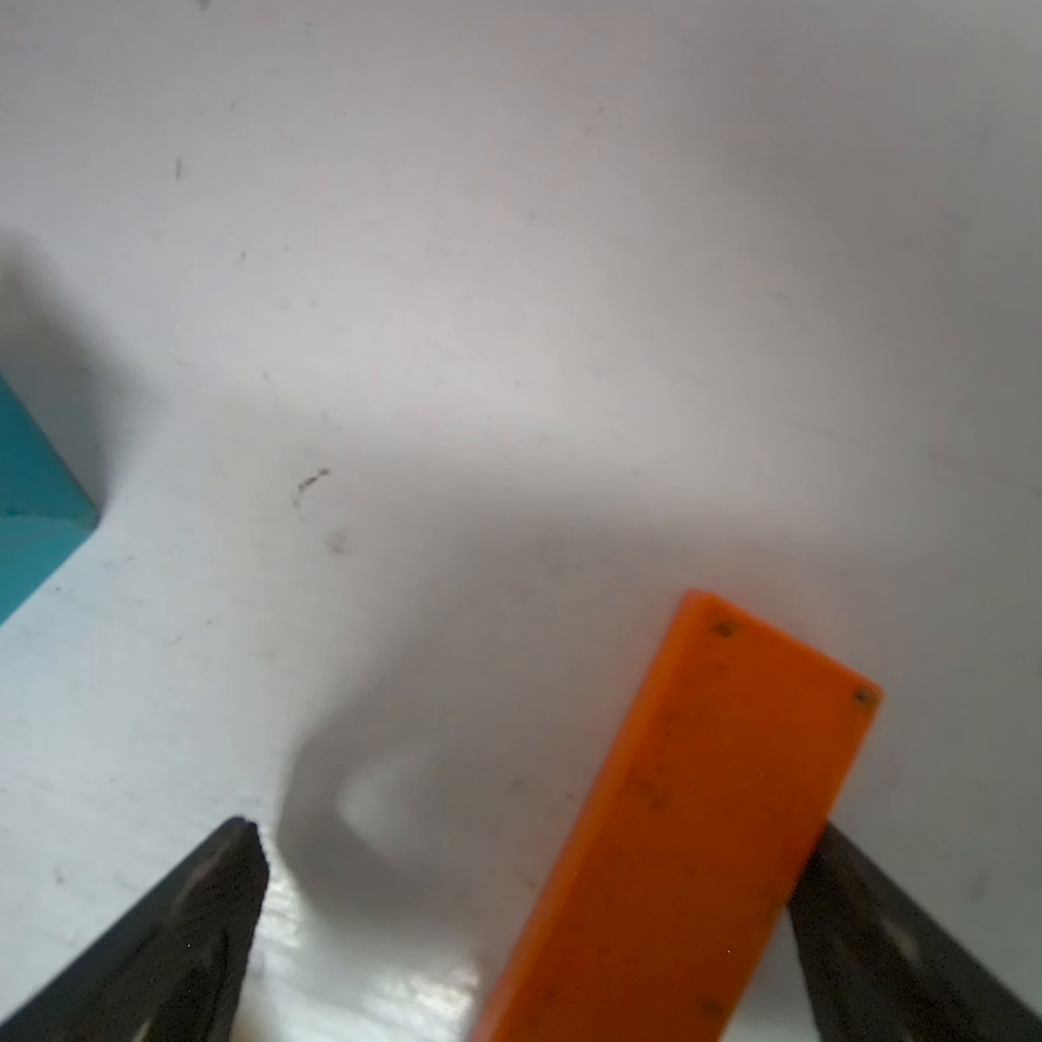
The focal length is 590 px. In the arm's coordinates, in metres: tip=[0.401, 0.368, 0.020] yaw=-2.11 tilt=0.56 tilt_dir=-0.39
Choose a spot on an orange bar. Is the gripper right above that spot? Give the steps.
Orange bar: at (733, 754)
Going straight down, the gripper lands at: (529, 835)
Error right in the image ≈ 0.031 m
Error up in the image ≈ 0.018 m
Image right, in the arm's axes = (cos(yaw), sin(yaw)) = (cos(-2.11), sin(-2.11)) = (-0.513, -0.858)
Image up, in the arm's axes = (-sin(yaw), cos(yaw)) = (0.858, -0.513)
Move = error right × image right + error up × image up = 0.031 × (-0.513, -0.858) + 0.018 × (0.858, -0.513) = (0.000, -0.036) m
New position = tip + move = (0.401, 0.368) + (0.000, -0.036) = (0.401, 0.332) m
Length of the move = √(0.000² + (-0.036)²) = 0.036 m
Lined up (within 0.02 m)? 0.036 ≥ 0.02, so no
